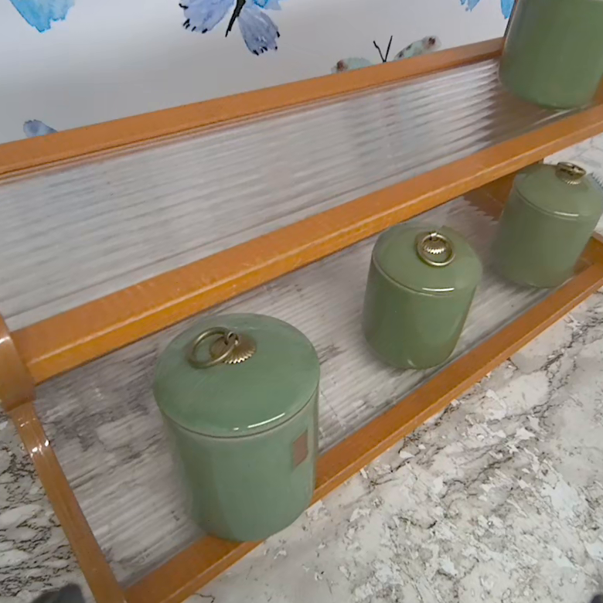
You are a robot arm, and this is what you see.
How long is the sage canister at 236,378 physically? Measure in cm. Looks like 10.8 centimetres.
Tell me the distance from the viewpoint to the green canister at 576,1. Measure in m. 0.335 metres or so.
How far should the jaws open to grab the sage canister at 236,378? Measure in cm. Best guess: 6.9 centimetres.
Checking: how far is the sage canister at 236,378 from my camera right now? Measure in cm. The depth is 23.7 centimetres.
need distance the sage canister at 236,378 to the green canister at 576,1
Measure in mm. About 312 millimetres apart.
